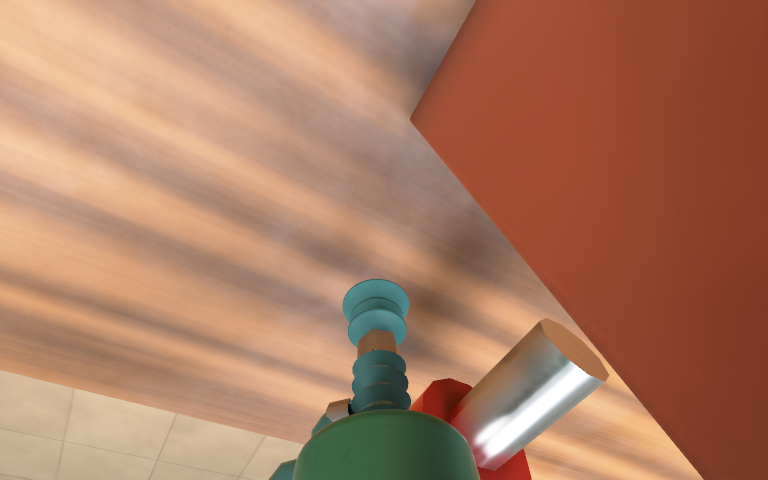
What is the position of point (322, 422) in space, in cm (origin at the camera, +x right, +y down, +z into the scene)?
(-1.6, 4.7, 8.4)

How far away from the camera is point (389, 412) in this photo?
0.212 ft

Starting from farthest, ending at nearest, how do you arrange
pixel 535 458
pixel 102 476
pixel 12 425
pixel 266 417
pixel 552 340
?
pixel 102 476 → pixel 12 425 → pixel 535 458 → pixel 266 417 → pixel 552 340

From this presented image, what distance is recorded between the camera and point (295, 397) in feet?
0.71

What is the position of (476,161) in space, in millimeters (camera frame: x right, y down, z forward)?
(18, -15, 62)

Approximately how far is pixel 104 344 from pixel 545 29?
9.73 inches

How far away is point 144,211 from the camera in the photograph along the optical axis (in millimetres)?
149

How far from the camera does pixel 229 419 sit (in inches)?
8.82

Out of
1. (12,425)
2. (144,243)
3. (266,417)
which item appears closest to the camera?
(144,243)

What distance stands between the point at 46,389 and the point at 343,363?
5.941 ft

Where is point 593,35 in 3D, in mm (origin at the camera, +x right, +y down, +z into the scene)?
(29, -29, 46)

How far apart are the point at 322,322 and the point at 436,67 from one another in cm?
14.1

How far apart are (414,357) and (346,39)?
17.4cm

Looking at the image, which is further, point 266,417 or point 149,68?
point 266,417

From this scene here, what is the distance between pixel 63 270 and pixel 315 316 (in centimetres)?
12.5

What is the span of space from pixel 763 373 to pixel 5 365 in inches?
11.88

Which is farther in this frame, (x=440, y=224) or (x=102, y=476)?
(x=102, y=476)

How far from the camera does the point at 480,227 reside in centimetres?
16.4

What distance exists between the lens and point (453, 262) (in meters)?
0.17

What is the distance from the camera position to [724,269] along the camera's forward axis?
0.02 metres

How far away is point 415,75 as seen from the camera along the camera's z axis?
12.9 centimetres

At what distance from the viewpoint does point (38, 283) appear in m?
0.16

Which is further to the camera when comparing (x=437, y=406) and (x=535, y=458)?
(x=535, y=458)
